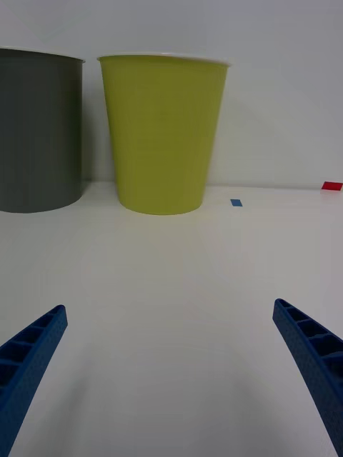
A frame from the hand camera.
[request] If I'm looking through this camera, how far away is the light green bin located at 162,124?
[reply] 15.6 inches
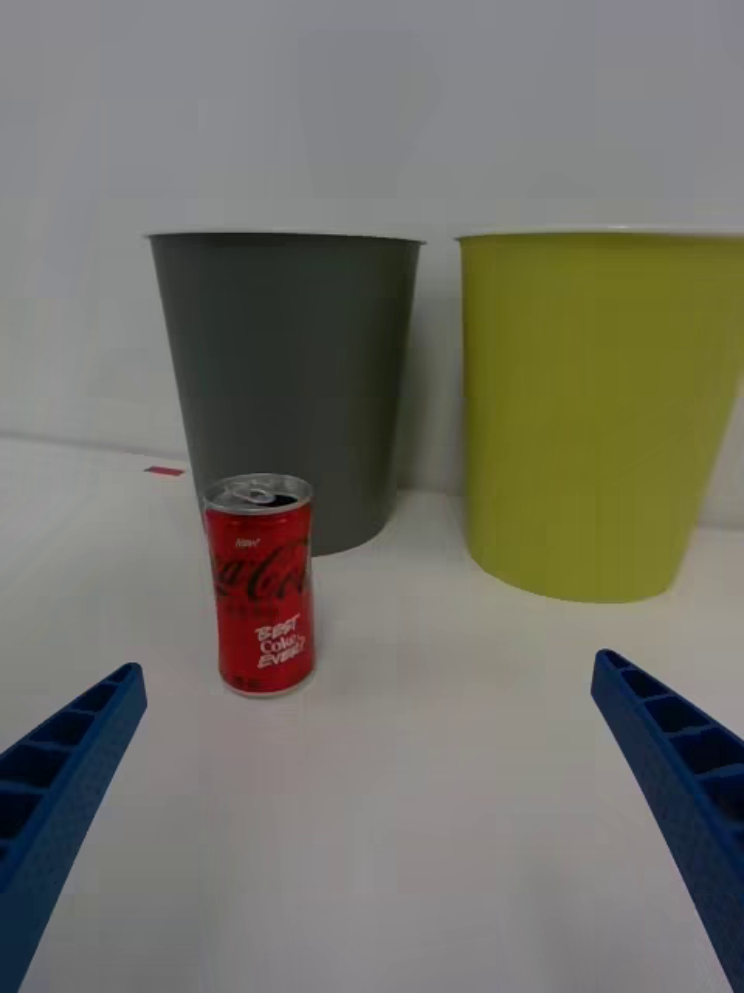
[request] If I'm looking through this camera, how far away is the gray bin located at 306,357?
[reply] 15.6 inches
